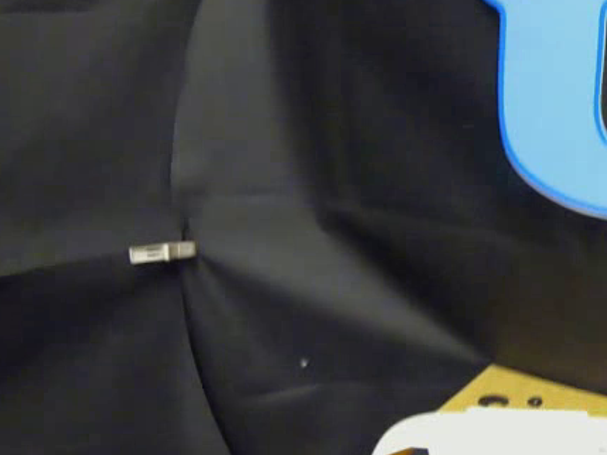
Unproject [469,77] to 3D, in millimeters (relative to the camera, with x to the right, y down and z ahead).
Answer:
(172, -197, 466)

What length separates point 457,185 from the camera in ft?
1.74

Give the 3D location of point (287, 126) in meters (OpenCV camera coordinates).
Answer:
(-0.034, -0.175, 0.711)

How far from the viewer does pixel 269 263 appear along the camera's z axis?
0.74 metres

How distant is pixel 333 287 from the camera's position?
736mm

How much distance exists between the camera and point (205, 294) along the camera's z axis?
2.441ft

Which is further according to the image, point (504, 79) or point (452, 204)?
point (452, 204)

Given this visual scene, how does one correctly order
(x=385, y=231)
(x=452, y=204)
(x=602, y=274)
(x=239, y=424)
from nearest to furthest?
(x=602, y=274) < (x=452, y=204) < (x=385, y=231) < (x=239, y=424)

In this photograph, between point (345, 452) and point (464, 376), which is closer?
point (464, 376)

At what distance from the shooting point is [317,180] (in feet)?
2.35

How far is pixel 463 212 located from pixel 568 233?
0.455ft

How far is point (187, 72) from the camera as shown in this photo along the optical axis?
2.281 ft

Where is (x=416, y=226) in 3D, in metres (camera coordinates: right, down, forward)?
(0.154, -0.001, 0.600)

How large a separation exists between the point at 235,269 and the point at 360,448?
0.44 m

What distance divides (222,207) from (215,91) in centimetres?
20.6

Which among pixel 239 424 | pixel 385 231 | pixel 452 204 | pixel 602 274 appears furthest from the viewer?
pixel 239 424

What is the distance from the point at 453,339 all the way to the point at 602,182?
0.40 meters

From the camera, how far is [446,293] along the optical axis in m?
0.62

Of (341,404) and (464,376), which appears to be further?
(341,404)

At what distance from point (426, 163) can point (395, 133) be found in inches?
2.55

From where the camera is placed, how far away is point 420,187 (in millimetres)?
574

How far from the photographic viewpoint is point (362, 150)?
24.83 inches

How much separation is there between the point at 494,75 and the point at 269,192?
412mm
